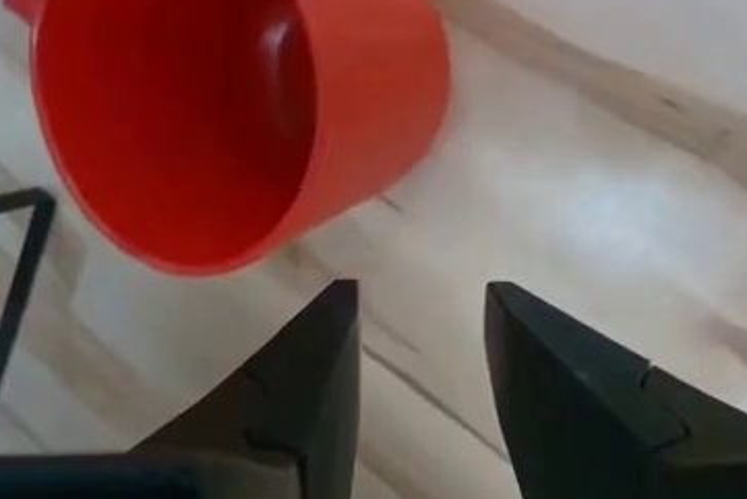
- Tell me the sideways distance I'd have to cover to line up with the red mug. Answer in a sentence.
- To be in line with the red mug, the fingertips should slide 56 millimetres to the left.
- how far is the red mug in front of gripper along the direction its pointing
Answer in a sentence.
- The approach depth from the fingertips to the red mug is about 126 millimetres.
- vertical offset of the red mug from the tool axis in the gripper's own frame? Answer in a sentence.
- From the hand camera's perspective, the red mug is offset from the gripper centerline by 26 millimetres up.
